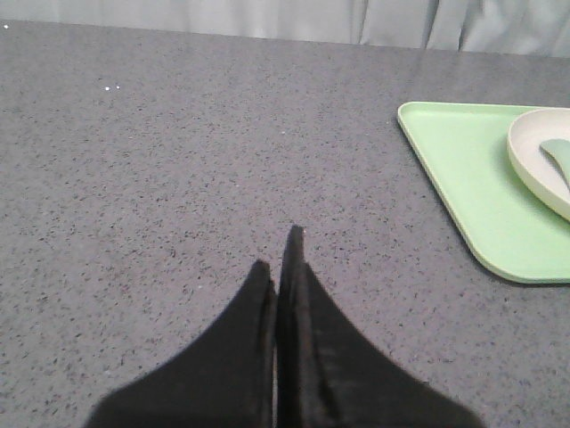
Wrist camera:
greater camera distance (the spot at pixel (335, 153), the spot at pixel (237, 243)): The spot at pixel (335, 153).
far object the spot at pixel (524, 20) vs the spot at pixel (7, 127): The spot at pixel (524, 20).
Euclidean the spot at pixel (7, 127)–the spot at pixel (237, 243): 27 cm.
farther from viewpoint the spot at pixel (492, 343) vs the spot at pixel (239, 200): The spot at pixel (239, 200).
